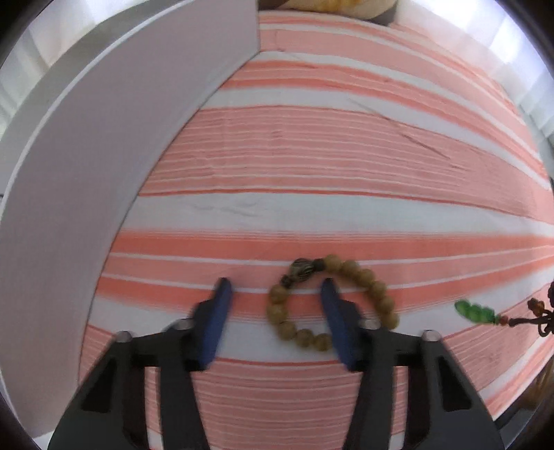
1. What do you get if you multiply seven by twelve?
Eighty-four
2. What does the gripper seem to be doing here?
Reaching for a beaded loop
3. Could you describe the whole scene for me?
A dark two-fingered gripper reaches in from the bottom toward a small beaded loop lying on a striped cloth. A large white object stands on the left, and a dark strand with a green end comes in from the right.
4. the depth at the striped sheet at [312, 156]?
About 14.5 cm
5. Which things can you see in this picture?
I can see a beaded loop, a striped cloth, a white container-like object, a dark strand with a green end, part of a yellowish object at the top, and black gripper fingers.
